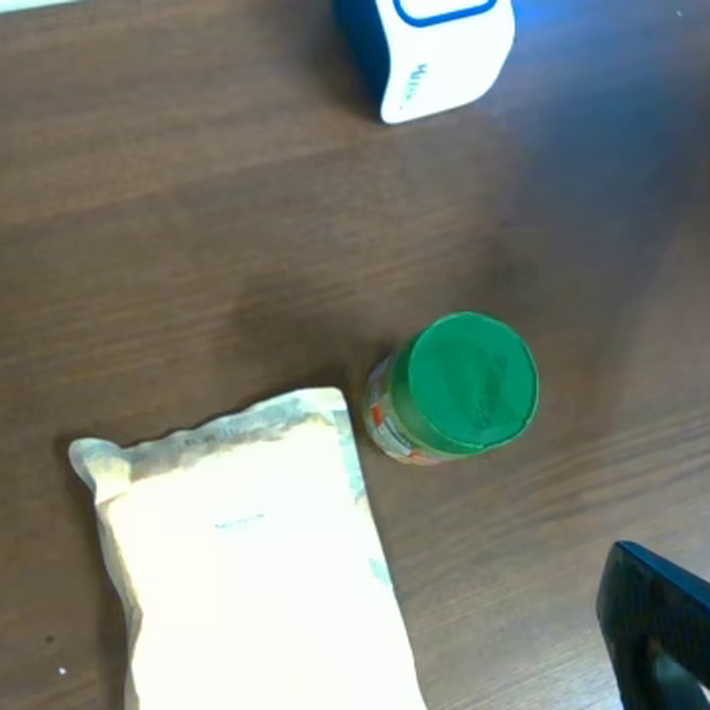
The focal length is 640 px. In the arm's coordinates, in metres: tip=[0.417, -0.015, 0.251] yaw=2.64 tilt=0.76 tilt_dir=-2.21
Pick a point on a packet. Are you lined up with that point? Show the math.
Packet: pixel (239, 535)
Where the gripper would land if lowered straight down: (221, 559)
Error right in the picture ≈ 0.009 m
Error up in the picture ≈ 0.012 m
Picture right, in the arm's axes = (cos(yaw), sin(yaw)) = (cos(2.64), sin(2.64)) = (-0.877, 0.481)
Picture up, in the arm's axes = (-sin(yaw), cos(yaw)) = (-0.481, -0.877)
Move = error right × picture right + error up × picture up = 0.009 × (-0.877, 0.481) + 0.012 × (-0.481, -0.877) = (-0.014, -0.006) m
Target = tip + move = (0.417, -0.015) + (-0.014, -0.006) = (0.403, -0.021) m
Length of the move = √((-0.014)² + (-0.006)²) = 0.015 m
Lined up (within 0.02 m)? 0.015 < 0.02, so yes
